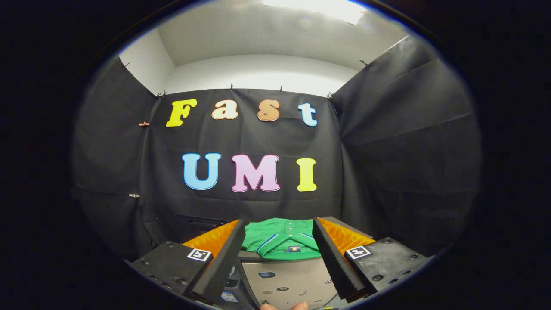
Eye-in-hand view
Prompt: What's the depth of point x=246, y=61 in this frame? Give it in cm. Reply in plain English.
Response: Point x=246, y=61 lies at roughly 135.6cm from the camera.

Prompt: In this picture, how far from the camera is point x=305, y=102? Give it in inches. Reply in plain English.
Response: Looking through the camera, point x=305, y=102 is about 51.1in away.

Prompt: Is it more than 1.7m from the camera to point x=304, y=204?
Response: No.

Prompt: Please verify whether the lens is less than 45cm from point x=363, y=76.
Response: No.

